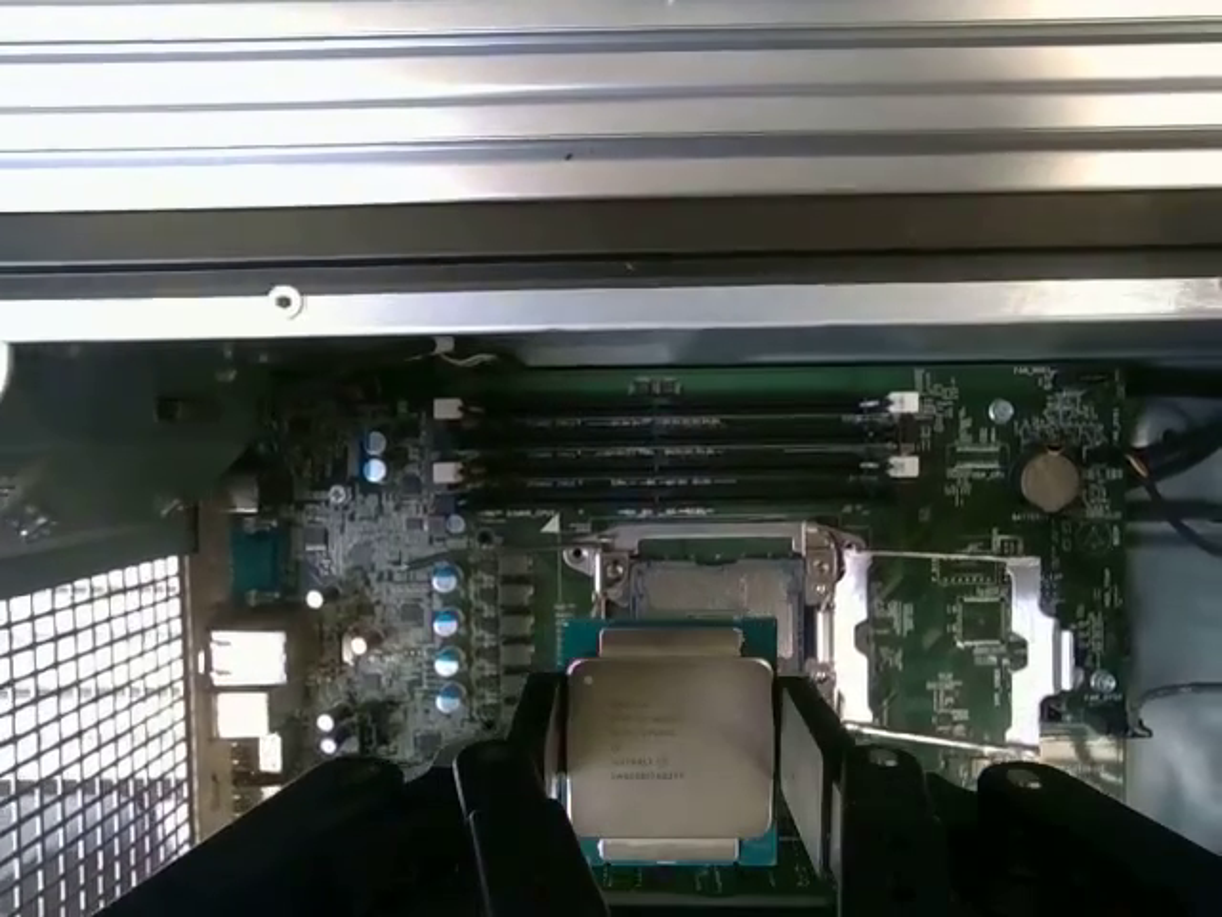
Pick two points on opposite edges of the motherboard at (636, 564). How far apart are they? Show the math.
Real span ≈ 29.4 cm
Endpoints: (275, 553), (1124, 581)
Span in pixels = √((1124 - 275)² + (581 - 553)²) = 849 px
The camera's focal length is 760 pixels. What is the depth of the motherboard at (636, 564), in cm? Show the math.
Depth = focal length × real span / span in pixels = 760 × 29.4 / 849 = 26.3 cm
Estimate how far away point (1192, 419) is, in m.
0.27
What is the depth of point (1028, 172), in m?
0.27
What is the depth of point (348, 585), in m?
0.26
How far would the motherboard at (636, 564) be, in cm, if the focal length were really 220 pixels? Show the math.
Depth = focal length × real span / span in pixels = 220 × 29.4 / 849 = 7.6 cm
